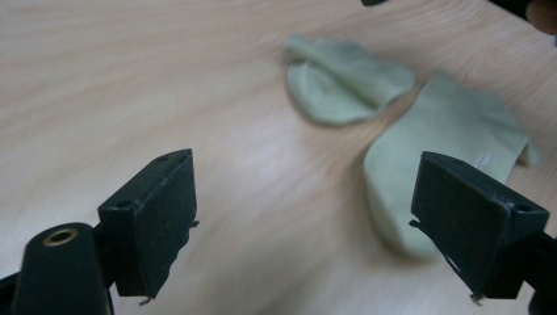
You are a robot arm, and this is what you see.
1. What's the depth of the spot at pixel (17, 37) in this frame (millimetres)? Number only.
186
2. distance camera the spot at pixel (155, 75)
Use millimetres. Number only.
188
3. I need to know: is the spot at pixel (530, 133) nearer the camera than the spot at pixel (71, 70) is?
no
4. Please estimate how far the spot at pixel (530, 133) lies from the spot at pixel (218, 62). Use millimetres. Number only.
255
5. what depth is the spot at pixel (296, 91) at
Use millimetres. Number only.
204
